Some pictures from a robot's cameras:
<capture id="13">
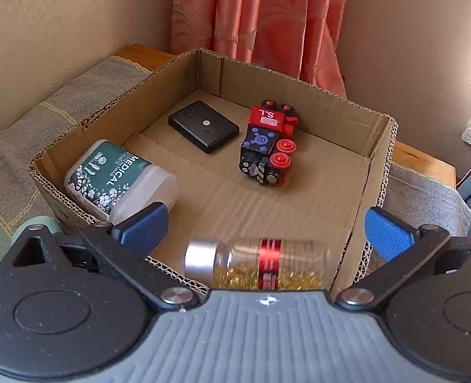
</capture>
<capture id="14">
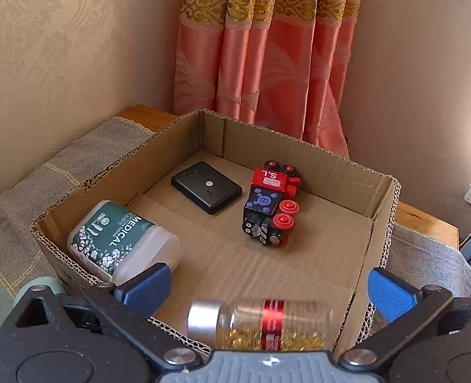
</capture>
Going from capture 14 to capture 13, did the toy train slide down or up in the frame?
up
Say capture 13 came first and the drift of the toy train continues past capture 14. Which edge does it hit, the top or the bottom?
the bottom
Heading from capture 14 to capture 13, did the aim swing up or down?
down
